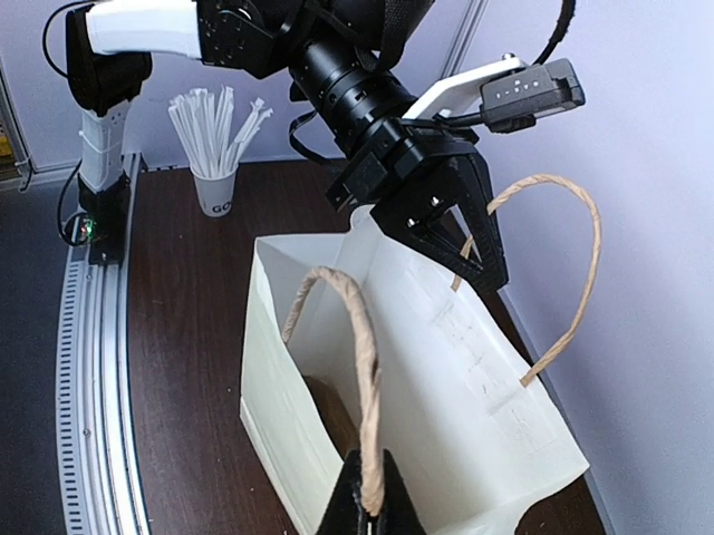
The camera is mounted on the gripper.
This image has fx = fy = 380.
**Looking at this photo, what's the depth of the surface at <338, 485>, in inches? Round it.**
3 inches

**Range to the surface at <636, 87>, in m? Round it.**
0.43 meters

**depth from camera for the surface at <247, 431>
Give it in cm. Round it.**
48 centimeters

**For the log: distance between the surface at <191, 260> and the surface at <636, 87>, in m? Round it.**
0.80 meters

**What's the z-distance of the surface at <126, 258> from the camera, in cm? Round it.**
59 centimeters

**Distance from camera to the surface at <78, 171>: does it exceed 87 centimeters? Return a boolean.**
false

